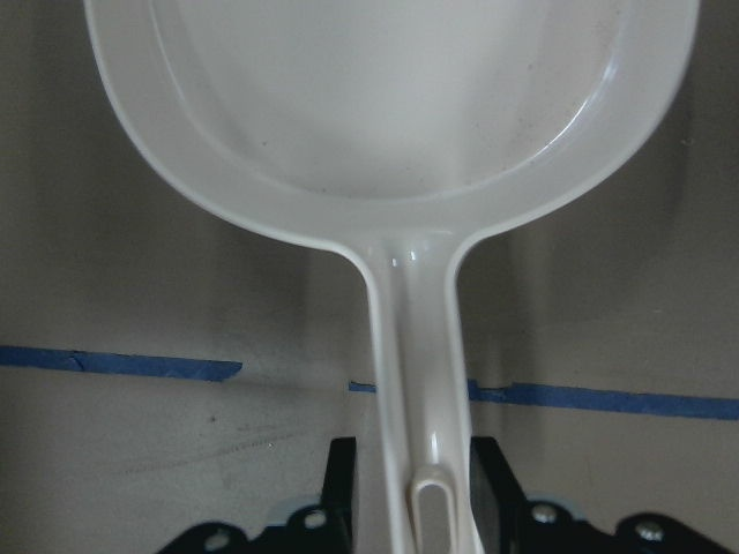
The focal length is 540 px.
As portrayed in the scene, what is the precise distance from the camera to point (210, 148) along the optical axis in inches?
9.02

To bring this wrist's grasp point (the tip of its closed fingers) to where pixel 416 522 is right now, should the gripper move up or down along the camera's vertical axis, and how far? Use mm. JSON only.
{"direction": "down", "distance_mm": 21}

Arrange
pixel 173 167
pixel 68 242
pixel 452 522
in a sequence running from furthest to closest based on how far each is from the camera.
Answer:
pixel 68 242 → pixel 173 167 → pixel 452 522

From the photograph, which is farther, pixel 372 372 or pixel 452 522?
pixel 372 372

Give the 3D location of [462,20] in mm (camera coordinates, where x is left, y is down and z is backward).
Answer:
(-38, -109, -228)

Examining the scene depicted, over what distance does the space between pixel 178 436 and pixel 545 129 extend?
8.70 inches

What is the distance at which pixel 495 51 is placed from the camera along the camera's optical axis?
0.750ft

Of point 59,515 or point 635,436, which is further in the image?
point 59,515

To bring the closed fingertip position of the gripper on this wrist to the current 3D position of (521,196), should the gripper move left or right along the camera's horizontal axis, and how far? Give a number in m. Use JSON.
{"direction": "right", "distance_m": 0.045}

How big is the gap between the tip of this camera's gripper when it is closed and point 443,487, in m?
0.018

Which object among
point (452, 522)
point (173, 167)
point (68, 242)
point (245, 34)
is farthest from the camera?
point (68, 242)

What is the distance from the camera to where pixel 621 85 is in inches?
8.09

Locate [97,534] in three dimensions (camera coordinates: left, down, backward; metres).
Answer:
(0.138, 0.130, -0.269)

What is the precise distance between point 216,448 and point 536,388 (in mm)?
155

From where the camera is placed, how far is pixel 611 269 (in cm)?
23.8

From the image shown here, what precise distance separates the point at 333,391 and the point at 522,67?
0.167 m

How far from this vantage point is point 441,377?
0.181 m

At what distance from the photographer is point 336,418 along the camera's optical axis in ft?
0.835

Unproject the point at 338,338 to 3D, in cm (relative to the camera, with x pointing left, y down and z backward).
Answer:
(1.5, 2.9, -25.0)

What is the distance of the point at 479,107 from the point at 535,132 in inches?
1.02

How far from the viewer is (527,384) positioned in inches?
9.71

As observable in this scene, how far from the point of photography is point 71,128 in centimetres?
24.6

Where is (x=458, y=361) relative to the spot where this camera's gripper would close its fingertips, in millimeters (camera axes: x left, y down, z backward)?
(-18, -28, -25)

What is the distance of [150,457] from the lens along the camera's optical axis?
0.862 feet

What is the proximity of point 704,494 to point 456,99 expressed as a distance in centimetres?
21.4

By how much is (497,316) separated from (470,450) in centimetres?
9.3
